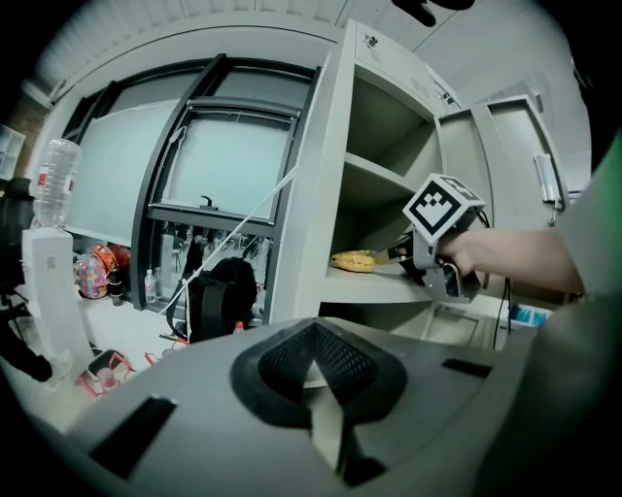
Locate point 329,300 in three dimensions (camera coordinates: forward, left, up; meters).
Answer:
(0.172, -0.022, -0.065)

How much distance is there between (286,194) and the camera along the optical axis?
0.83 m

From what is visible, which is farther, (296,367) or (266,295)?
(266,295)

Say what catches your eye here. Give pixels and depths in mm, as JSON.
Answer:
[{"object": "packet", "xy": [355, 259], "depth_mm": 273}]

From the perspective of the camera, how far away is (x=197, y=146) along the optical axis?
721 millimetres

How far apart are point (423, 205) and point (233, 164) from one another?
3.354 feet

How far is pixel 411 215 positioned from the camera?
0.17 metres

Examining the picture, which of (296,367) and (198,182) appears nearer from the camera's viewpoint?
(296,367)

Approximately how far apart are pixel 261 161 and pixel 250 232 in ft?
1.54

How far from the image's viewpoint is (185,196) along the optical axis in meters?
0.73

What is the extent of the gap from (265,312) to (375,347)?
0.96 meters

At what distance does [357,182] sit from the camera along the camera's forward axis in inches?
11.87

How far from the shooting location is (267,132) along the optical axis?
2.732ft

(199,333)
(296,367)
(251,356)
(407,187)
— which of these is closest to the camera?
(251,356)

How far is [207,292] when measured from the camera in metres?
0.49

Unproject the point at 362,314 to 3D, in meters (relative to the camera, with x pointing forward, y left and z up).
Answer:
(0.468, -0.177, -0.231)

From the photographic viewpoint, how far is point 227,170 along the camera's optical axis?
79.0 cm

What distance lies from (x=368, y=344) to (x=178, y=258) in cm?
117.4
